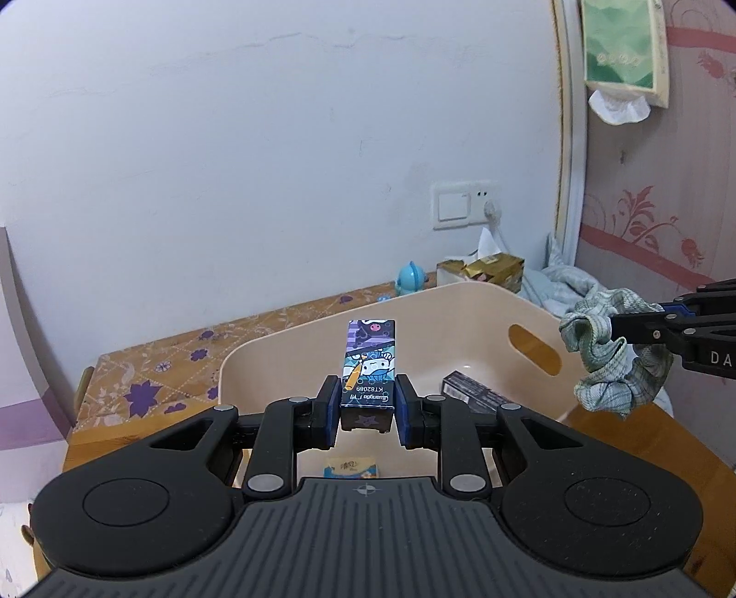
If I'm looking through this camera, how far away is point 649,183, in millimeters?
Looks like 523 mm.
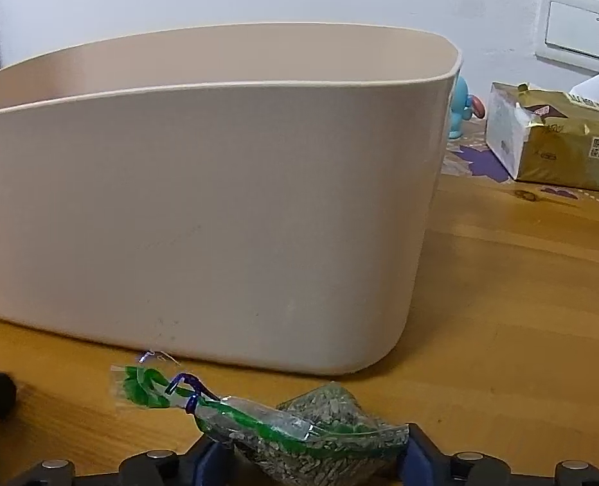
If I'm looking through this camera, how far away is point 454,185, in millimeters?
Looks like 354 mm.
